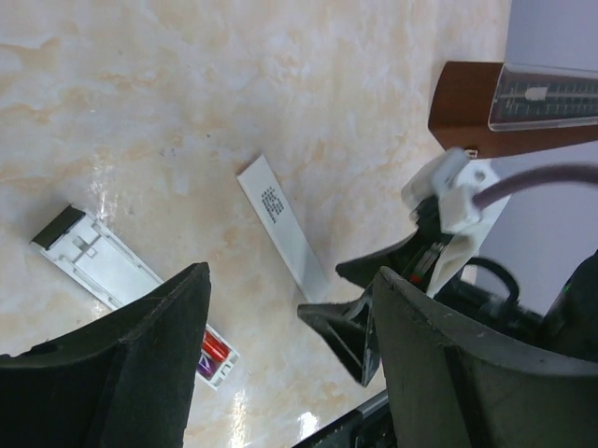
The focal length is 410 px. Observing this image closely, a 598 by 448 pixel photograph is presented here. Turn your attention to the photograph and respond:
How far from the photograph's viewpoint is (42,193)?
198 mm

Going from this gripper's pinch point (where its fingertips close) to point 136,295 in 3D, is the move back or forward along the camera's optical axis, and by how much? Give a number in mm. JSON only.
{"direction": "forward", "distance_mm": 69}

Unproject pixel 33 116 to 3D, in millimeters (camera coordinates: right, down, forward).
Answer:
(-129, -52, 190)

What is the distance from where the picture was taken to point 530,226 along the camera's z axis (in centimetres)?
68.5

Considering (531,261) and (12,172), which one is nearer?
(12,172)

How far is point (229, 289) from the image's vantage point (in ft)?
0.971

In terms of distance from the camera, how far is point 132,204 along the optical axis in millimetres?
233

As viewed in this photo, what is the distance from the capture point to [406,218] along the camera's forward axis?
477 millimetres

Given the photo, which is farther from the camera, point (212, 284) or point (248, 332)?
point (248, 332)

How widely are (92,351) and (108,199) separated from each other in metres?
0.172

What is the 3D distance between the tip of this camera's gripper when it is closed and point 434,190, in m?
0.099

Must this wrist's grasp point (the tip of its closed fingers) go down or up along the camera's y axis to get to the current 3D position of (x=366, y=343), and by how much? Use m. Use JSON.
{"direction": "down", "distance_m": 0.058}

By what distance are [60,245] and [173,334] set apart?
0.118m

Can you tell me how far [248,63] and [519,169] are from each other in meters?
0.579

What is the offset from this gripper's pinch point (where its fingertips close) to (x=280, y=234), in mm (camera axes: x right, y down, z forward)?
(-11, -11, 179)

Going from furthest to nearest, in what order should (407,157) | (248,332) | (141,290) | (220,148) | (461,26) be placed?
(461,26)
(407,157)
(248,332)
(220,148)
(141,290)

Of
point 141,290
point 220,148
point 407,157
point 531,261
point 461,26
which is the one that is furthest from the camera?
point 531,261

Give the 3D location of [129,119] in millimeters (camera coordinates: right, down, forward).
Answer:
(-96, -59, 225)

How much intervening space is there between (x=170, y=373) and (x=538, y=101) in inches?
18.49

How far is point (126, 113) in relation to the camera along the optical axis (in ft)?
0.732

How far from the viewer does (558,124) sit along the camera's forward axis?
421mm

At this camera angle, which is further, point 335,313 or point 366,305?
point 335,313

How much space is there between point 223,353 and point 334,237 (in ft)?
0.518

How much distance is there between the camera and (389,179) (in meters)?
0.436

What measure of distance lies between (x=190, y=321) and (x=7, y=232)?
0.431 ft

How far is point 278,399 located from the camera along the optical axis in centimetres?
35.5

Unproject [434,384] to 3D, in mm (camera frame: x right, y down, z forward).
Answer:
(29, 34, 86)
